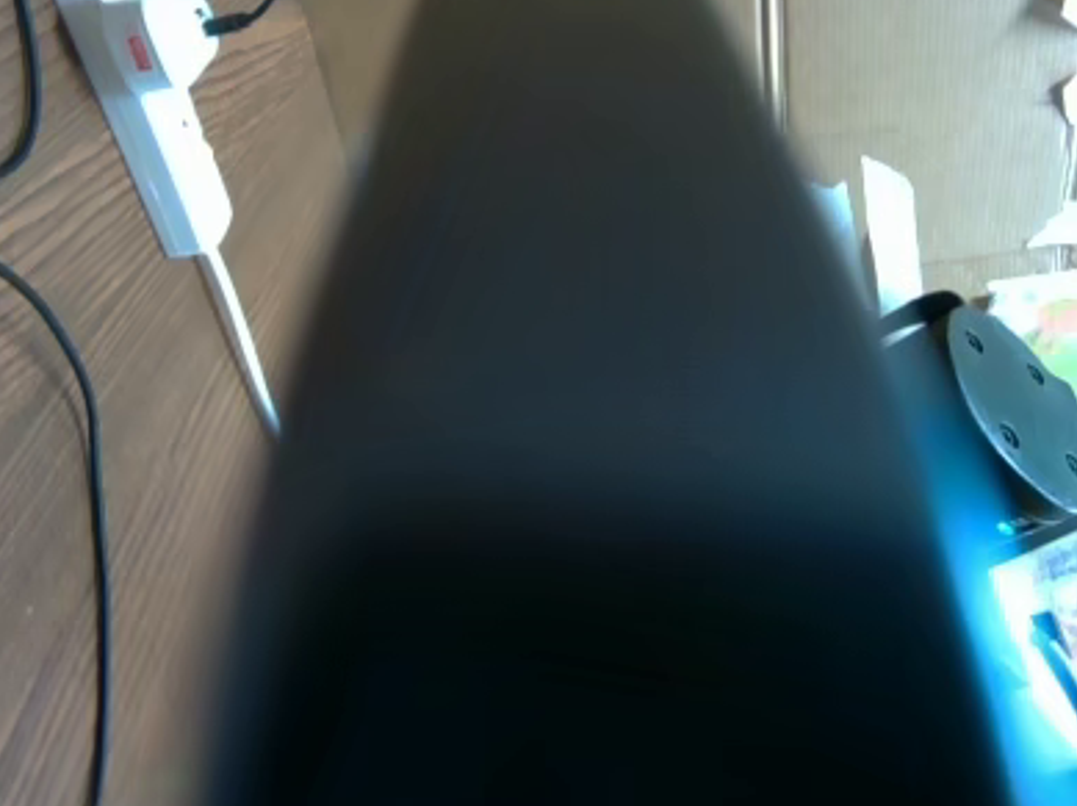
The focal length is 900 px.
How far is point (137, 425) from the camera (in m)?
0.479
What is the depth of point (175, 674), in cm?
48.4
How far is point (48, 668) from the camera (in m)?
0.386
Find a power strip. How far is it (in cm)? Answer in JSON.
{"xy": [148, 48], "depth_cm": 45.0}
